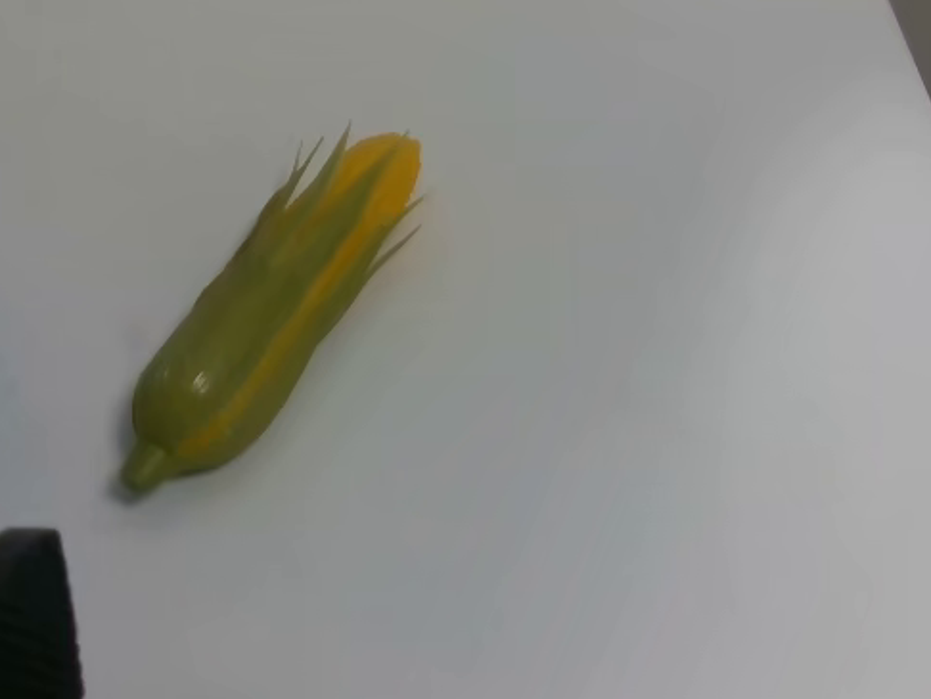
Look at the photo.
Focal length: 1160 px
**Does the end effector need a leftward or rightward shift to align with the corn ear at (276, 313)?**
left

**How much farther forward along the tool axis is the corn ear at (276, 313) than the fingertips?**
About 0.319 m.

